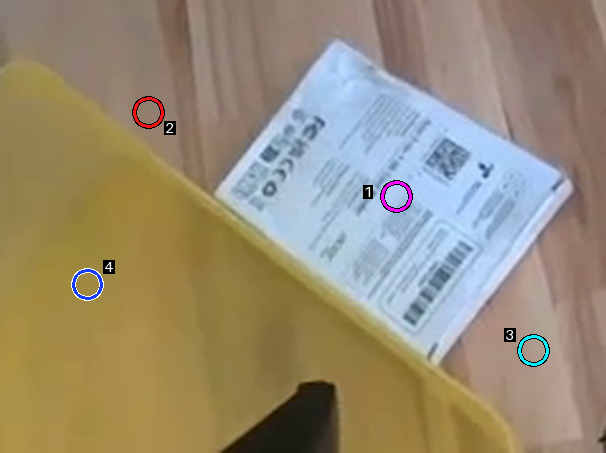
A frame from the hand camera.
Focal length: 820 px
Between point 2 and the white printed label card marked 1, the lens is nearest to the white printed label card marked 1.
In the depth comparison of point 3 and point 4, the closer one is point 3.
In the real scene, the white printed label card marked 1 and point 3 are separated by 78 mm, point to point.
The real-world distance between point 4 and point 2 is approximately 84 mm.
